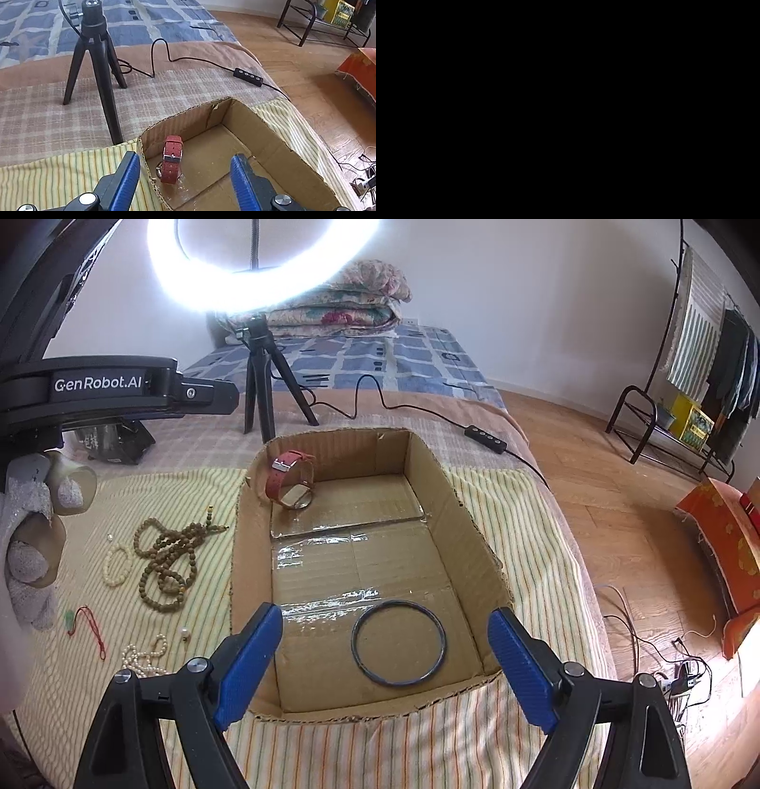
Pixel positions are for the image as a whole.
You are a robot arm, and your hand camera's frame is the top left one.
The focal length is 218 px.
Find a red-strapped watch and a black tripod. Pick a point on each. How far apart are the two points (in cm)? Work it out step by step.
Red-strapped watch: at (171, 158), depth: about 23.4 cm
Black tripod: at (97, 62), depth: about 25.4 cm
Offset across the image: about 14.6 cm
Depth offset = 25.4 - 23.4 = 2.0 cm
Distance = sqrt(offset across the image^2 + depth offset^2) = sqrt(14.6^2 + 2.0^2) = 14.7 cm
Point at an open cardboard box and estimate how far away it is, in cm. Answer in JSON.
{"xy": [281, 148], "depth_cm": 28.0}
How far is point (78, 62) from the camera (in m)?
0.280
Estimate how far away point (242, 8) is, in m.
1.800
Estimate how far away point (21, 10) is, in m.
0.611
